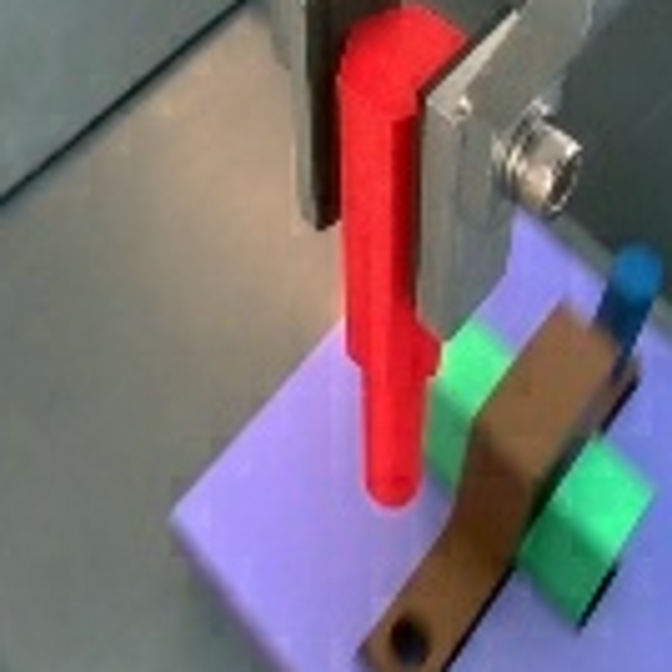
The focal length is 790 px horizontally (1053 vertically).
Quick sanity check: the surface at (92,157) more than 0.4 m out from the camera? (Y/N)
Y

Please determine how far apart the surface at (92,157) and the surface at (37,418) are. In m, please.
0.151 m

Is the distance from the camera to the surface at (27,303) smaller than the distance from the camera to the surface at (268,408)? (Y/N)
N

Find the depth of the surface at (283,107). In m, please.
0.553 m

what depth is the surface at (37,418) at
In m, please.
0.448 m

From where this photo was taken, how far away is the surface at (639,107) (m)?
0.454 m

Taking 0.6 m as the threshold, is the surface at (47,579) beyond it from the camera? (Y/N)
N

